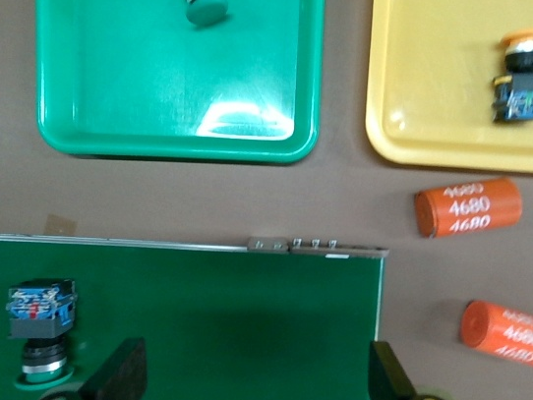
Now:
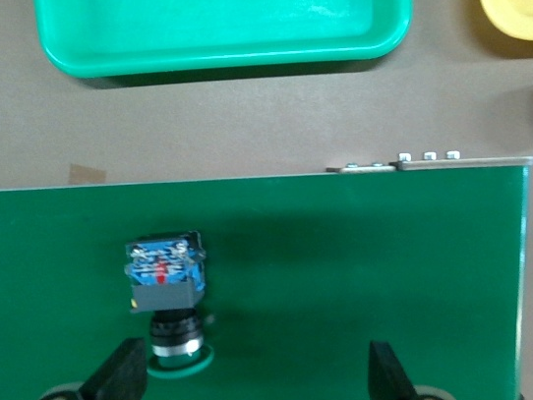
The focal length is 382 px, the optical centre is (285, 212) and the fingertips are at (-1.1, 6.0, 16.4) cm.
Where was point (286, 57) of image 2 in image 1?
[223, 155]
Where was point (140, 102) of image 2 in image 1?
[110, 172]
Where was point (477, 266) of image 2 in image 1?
[342, 329]
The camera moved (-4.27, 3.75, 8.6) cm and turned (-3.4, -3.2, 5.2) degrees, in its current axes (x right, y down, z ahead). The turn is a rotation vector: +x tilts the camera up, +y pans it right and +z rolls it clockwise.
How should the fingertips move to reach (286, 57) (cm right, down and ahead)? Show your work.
Same point in image 1: (223, 155)
Lens distortion: small
Corrected for the turn = (223, 155) rotated by (3.4, 3.2, -5.2) degrees = (238, 137)
Shift in y = 137 - 57 = 80 px
Pixels from centre = 137 - 212 = -75 px
Depth = (focal length * move down - pixels from centre * move ahead) / shift = (382 * 3.75 - (-75) * 8.6) / 80 = (1432.5 - (-645)) / 80 = 2077.5 / 80 = 26.0 cm
Right of the camera = (x - centre x) * depth / focal length = (286 - 285) * 26.0 / 382 = 0.1 cm
Down from the camera = (y - centre y) * depth / focal length = (57 - 212) * 26.0 / 382 = -10.5 cm
Offset = (right, down, depth) - fingertips = (0.1, -10.5, 26.0) - (-1.1, 6.0, 16.4) = (1.2, -16.5, 9.6) cm
Between the fingers? no
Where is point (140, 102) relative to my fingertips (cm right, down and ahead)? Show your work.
Same point in image 1: (110, 172)
Lens distortion: small
Corrected for the turn = (110, 172) rotated by (3.4, 3.2, -5.2) degrees = (130, 165)
Shift in y = 165 - 102 = 63 px
Pixels from centre = 165 - 212 = -47 px
Depth = (focal length * move down - pixels from centre * move ahead) / shift = (382 * 3.75 - (-47) * 8.6) / 63 = (1432.5 - (-404.2)) / 63 = 1836.7 / 63 = 29.2 cm
Right of the camera = (x - centre x) * depth / focal length = (140 - 285) * 29.2 / 382 = -11.1 cm
Down from the camera = (y - centre y) * depth / focal length = (102 - 212) * 29.2 / 382 = -8.4 cm
Offset = (right, down, depth) - fingertips = (-11.1, -8.4, 29.2) - (-1.1, 6.0, 16.4) = (-10.0, -14.4, 12.8) cm
Between the fingers? no
